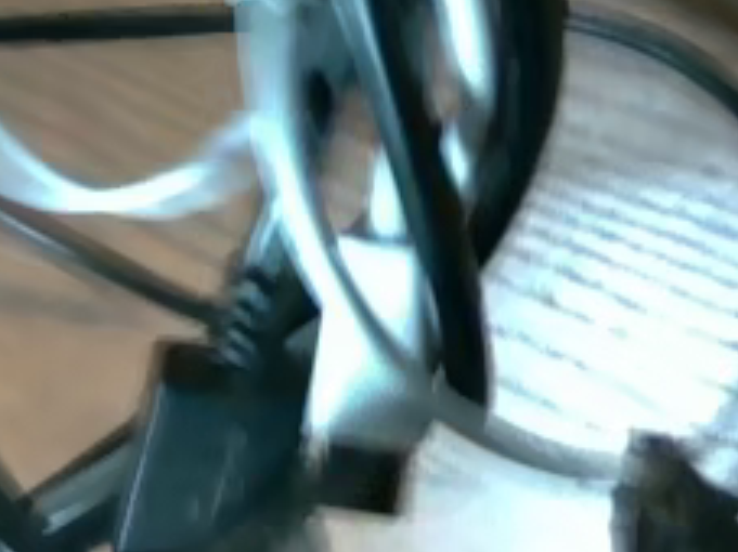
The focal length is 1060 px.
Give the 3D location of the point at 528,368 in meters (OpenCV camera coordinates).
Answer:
(0.027, 0.015, 0.179)

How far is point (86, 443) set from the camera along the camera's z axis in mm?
251

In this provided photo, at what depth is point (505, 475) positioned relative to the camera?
18.8cm

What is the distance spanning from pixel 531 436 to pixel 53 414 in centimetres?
12.4

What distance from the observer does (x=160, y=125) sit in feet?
0.696

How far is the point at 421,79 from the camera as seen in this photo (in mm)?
93

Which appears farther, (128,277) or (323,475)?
(128,277)

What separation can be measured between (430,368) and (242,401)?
20 millimetres

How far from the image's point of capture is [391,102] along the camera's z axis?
9.2cm

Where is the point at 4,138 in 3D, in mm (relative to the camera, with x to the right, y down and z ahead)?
(-81, -31, 240)

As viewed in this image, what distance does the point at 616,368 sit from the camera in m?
0.170

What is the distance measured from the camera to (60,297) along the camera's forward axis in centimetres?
24.3

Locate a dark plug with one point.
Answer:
(196, 465)

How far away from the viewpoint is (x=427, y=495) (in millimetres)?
198

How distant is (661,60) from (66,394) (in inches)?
6.30

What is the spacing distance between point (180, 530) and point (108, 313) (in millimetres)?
134
